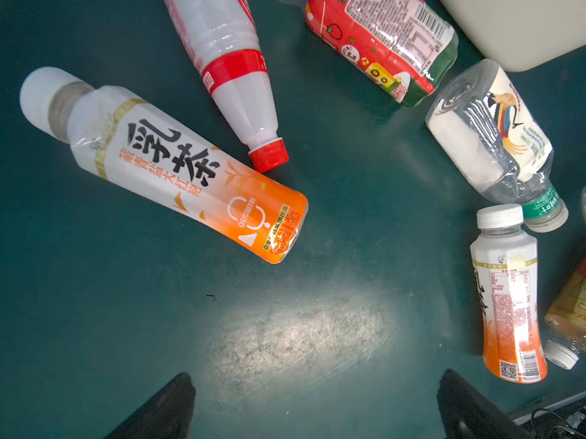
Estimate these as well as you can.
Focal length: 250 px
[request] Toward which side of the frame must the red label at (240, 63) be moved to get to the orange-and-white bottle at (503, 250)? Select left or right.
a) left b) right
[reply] b) right
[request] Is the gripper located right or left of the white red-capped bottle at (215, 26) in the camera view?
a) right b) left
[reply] a) right
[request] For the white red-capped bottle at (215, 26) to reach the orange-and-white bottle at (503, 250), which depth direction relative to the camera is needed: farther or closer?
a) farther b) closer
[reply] a) farther
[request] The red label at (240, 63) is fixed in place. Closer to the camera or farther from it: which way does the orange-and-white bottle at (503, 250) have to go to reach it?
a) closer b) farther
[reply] a) closer
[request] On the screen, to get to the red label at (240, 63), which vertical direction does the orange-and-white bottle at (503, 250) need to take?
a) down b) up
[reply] b) up
